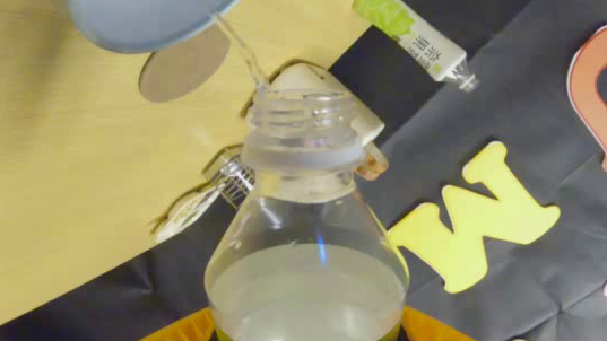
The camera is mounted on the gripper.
Tell me how far into the scene point 319,245 sits, measured from the camera.
Answer:
~0.097 meters
Please estimate how far point 604,114 lies from point 297,335.
Answer:
~0.833 meters
Farther one, point 542,156 or point 297,335?
Answer:
point 542,156
Nearer to camera: point 397,334, or point 343,315?
Answer:
point 343,315
